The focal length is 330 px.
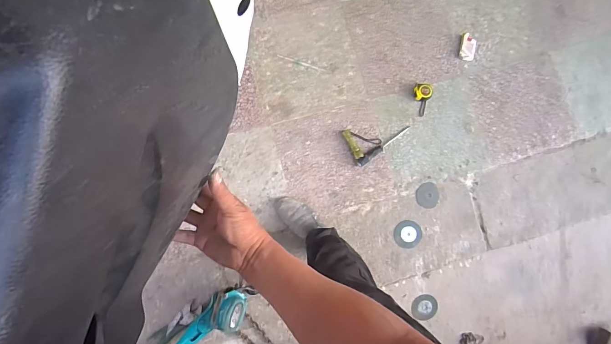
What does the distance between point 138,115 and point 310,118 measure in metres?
1.070

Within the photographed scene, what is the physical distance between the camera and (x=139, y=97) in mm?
186

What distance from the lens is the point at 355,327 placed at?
37.7cm

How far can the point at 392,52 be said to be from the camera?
129.7cm

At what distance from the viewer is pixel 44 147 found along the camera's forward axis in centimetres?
13.2

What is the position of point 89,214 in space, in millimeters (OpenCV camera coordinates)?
(-111, 22, 173)

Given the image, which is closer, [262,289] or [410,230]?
[262,289]

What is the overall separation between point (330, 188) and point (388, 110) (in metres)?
0.376

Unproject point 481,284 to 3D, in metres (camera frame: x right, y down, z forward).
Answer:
(0.696, 0.442, 1.278)

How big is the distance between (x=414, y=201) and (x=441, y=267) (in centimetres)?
27.0

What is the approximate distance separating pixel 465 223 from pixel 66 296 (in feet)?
4.377

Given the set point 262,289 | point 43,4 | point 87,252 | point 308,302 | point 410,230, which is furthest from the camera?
point 410,230

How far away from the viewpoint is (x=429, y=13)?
1334 mm

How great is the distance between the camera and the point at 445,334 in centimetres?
127.5

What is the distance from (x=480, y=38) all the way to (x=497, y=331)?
1.192m

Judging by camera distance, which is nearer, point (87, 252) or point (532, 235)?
point (87, 252)

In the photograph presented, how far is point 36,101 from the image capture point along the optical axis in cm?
12.6

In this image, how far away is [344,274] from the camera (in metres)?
0.699

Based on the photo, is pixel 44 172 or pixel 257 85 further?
pixel 257 85

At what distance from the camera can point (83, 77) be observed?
5.47 inches

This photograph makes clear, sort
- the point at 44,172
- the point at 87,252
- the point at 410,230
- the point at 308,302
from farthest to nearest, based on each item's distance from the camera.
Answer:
the point at 410,230
the point at 308,302
the point at 87,252
the point at 44,172

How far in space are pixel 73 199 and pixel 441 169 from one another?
1276 millimetres

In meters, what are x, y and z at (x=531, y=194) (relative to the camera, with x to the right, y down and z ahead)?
(0.899, 0.088, 1.284)
